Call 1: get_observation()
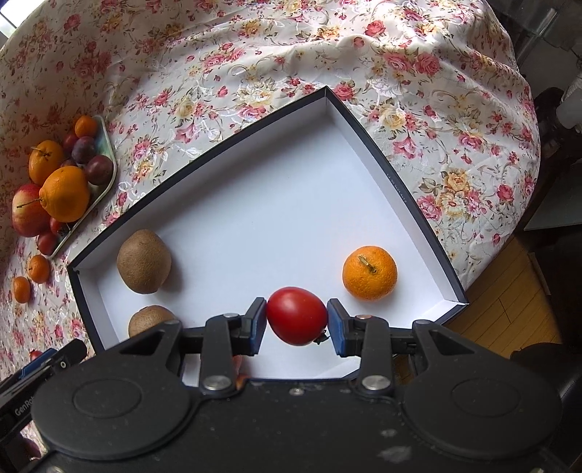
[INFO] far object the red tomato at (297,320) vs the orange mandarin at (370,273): orange mandarin
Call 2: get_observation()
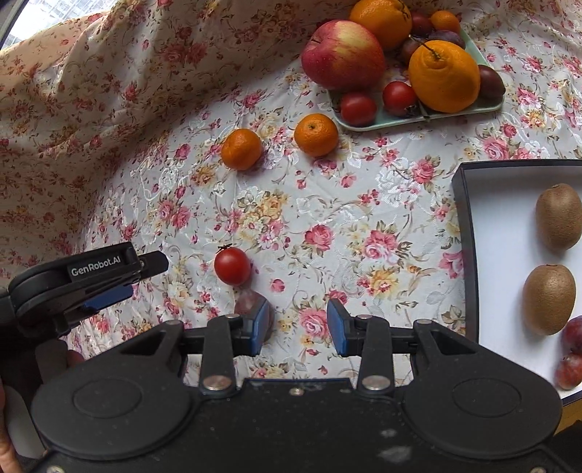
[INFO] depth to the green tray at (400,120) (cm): 21.9
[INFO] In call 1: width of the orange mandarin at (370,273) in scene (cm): 4.2
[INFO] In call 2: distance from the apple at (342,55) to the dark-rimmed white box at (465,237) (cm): 17.5
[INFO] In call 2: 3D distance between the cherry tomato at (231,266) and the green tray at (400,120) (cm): 20.3
